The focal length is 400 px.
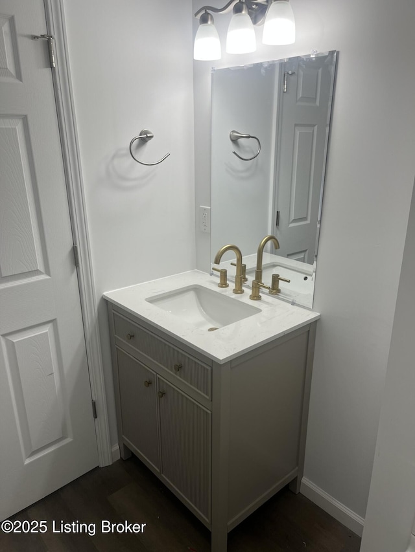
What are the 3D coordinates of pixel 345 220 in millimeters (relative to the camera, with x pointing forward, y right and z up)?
(1450, 496, 201)

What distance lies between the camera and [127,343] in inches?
70.3

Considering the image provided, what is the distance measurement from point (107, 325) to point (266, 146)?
1074mm

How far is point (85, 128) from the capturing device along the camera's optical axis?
1.61 m

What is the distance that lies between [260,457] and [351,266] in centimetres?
83

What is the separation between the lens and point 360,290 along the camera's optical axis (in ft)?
4.78

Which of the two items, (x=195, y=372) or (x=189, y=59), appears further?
(x=189, y=59)

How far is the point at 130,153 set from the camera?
1.76m

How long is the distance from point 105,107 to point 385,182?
112 centimetres

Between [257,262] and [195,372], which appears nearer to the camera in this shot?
[195,372]

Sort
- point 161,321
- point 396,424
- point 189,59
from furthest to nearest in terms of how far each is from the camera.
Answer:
1. point 189,59
2. point 161,321
3. point 396,424

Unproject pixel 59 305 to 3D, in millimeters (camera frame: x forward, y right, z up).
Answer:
(1707, -628, -124)

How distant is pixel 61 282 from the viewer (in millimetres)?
1691

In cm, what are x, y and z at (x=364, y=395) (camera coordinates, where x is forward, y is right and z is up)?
(153, 60, -46)

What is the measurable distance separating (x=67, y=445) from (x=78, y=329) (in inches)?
22.1

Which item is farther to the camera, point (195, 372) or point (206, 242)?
point (206, 242)

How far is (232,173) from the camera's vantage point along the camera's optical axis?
6.17 ft

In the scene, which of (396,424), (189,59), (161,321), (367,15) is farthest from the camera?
(189,59)

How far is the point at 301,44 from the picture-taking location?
1457 millimetres

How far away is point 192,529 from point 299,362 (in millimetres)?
829

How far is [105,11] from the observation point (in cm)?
157

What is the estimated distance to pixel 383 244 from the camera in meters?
1.35

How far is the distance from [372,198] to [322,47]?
556mm
